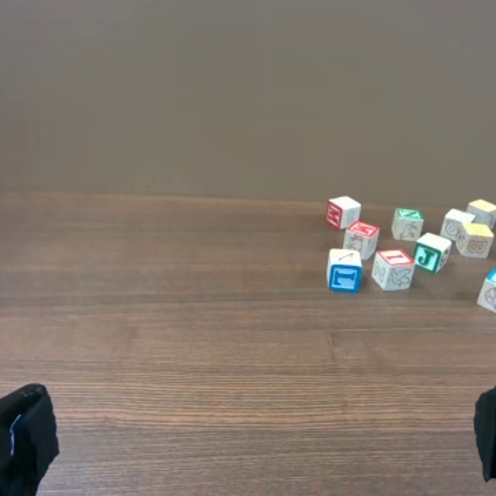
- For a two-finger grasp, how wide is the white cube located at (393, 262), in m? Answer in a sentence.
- The physical width of the white cube located at (393, 262) comes out to 0.041 m.
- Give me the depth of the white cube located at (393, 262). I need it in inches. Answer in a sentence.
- From the lens, the white cube located at (393, 262) is about 17.4 in away.
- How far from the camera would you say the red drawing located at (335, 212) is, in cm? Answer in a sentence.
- The red drawing located at (335, 212) is at a depth of 56.3 cm.
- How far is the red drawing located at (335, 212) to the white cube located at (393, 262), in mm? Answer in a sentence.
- Taking depth into account, the red drawing located at (335, 212) and the white cube located at (393, 262) are 141 mm apart.
